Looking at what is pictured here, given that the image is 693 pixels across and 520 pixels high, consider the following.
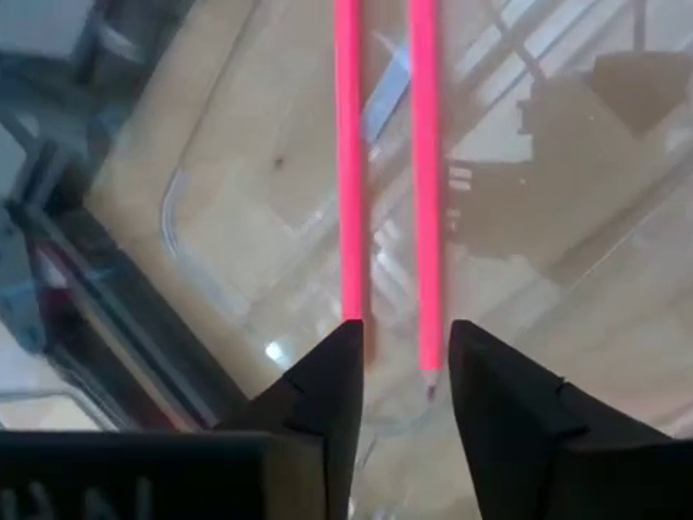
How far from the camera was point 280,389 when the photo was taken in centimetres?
7.1

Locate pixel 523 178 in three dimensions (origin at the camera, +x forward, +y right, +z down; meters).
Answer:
(0.151, 0.058, -0.027)

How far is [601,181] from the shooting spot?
142mm

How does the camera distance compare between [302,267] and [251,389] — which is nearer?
[302,267]

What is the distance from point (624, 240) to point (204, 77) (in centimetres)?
16.7

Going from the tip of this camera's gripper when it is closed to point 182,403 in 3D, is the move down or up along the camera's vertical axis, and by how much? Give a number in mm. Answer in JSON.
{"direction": "down", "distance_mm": 48}

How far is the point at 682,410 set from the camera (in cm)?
14.9

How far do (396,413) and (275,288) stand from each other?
2.93 inches

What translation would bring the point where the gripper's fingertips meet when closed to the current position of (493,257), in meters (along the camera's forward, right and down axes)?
(0.053, 0.037, -0.021)

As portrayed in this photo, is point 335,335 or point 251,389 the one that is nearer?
point 335,335

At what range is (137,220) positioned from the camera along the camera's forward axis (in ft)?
0.75

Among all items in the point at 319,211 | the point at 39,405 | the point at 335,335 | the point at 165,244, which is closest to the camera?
the point at 335,335

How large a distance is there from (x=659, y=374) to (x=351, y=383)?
0.412ft

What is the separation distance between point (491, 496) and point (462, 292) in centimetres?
9.6

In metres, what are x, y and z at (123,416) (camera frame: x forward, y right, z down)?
(0.251, -0.118, 0.083)

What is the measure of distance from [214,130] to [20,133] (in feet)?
0.30

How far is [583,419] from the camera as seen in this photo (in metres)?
0.06

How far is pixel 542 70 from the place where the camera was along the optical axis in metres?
0.14

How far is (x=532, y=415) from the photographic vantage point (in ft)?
0.21

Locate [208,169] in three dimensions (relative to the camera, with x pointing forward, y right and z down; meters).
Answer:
(0.203, -0.059, -0.039)

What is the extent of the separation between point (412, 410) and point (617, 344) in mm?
83

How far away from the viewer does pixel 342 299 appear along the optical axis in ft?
0.62

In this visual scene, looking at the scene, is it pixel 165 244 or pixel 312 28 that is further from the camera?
pixel 165 244

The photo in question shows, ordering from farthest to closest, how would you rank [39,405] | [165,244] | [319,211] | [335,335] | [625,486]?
[39,405], [165,244], [319,211], [335,335], [625,486]

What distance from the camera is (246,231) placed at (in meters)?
0.20

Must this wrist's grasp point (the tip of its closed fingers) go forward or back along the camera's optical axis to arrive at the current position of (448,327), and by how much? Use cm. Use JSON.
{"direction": "forward", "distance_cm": 6.8}

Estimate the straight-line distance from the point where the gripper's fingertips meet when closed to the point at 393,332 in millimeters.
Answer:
78
